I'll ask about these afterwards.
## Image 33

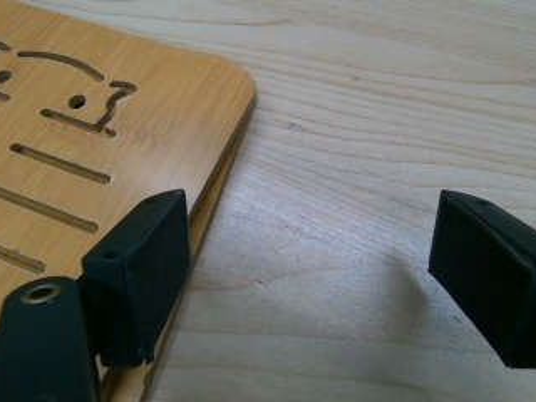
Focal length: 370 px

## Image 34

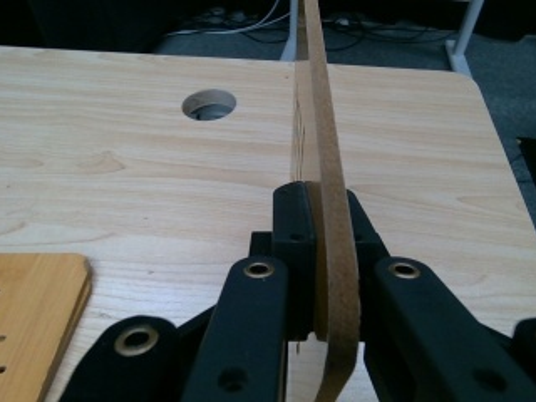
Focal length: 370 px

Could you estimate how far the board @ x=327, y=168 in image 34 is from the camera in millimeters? approximately 83 millimetres
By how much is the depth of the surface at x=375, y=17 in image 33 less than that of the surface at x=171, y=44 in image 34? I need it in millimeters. 1602 millimetres
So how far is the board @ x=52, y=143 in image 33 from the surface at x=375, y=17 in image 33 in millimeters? approximately 139 millimetres
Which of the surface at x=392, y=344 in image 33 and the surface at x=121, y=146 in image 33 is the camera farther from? the surface at x=121, y=146 in image 33
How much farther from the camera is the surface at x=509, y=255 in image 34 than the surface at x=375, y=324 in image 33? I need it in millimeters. 116 millimetres
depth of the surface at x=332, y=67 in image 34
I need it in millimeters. approximately 367 millimetres
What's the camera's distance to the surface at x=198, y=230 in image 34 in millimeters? approximately 242 millimetres
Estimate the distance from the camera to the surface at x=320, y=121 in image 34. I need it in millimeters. approximately 92 millimetres
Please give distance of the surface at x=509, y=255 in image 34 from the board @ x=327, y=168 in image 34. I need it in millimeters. approximately 196 millimetres
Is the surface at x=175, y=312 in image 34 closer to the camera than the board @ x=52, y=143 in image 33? no
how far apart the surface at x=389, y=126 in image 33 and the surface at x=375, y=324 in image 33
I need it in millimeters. approximately 71 millimetres
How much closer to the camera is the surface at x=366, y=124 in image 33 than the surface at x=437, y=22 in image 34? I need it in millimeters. 1625 millimetres
